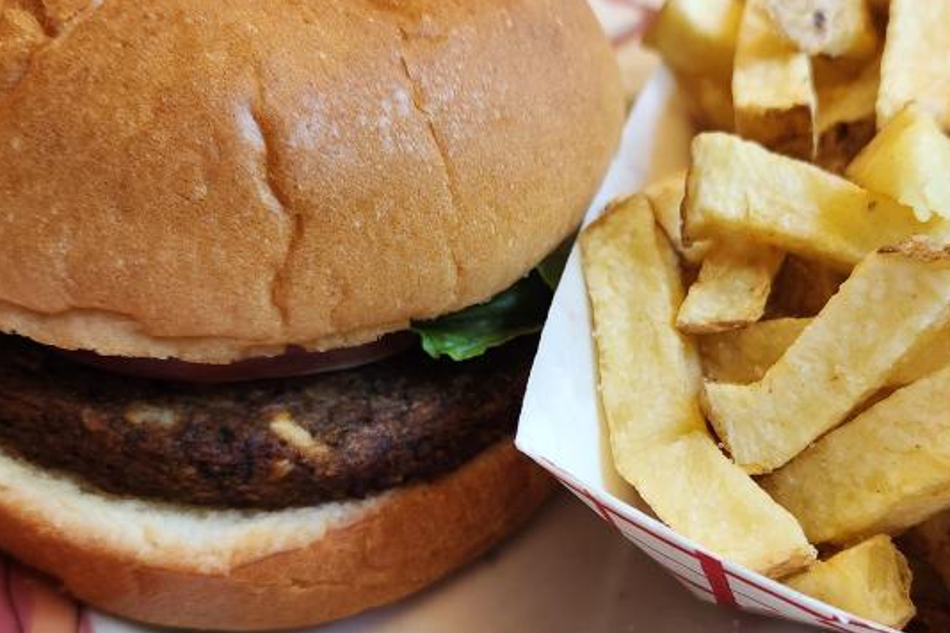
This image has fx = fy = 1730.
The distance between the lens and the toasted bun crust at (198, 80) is 22 cm.
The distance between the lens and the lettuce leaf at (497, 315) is 25 cm.
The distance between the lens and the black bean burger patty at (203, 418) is 24 cm.
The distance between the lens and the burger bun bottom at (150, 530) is 24 cm.
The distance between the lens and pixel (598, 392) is 23 cm.
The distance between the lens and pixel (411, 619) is 25 cm.
